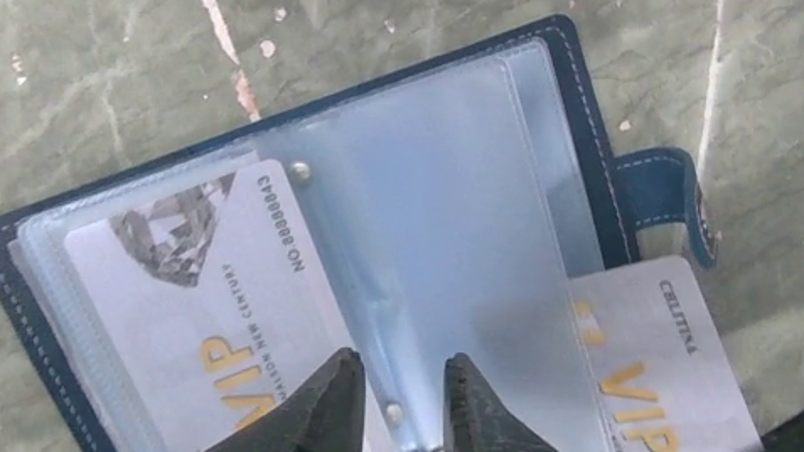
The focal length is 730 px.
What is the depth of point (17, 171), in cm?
17.8
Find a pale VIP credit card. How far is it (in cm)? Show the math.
Location: (199, 263)
Opposite edges: (115, 349), (322, 268)
Span in the image = sqrt((322 - 115)**2 + (349 - 268)**2) = 222 px
True span ~ 5.5 cm
Depth = focal length * true span / span in the image = 730 * 5.5 / 222 = 18.1 cm
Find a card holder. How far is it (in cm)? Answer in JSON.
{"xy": [452, 169], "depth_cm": 18.8}
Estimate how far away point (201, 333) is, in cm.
18.1
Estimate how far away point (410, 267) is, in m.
0.20
